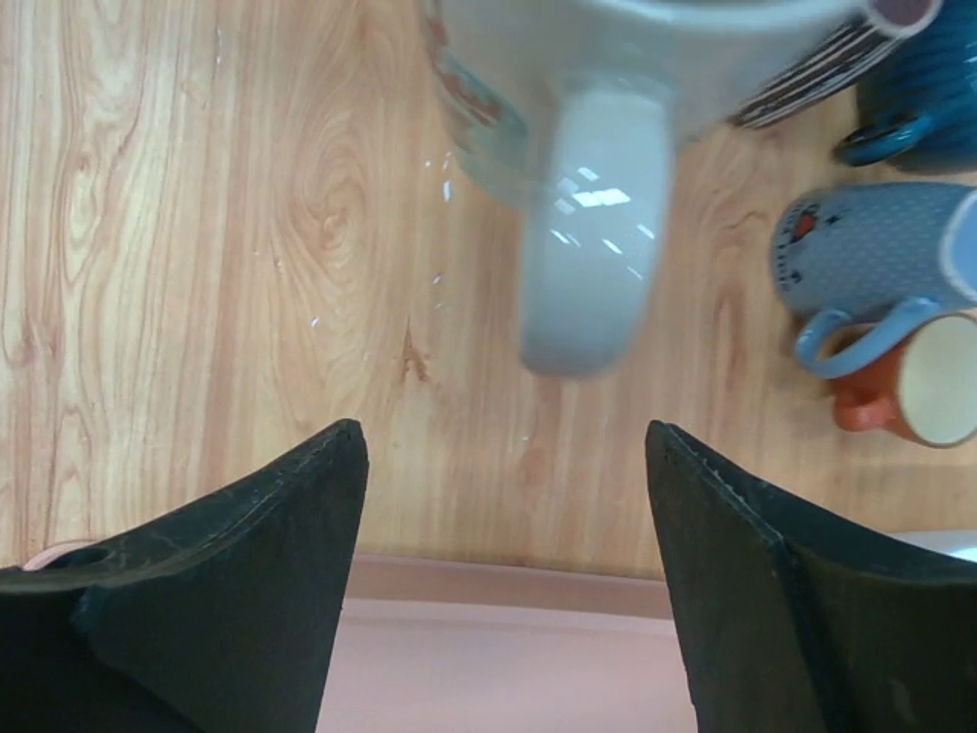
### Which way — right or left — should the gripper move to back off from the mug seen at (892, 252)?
left

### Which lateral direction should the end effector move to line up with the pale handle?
right

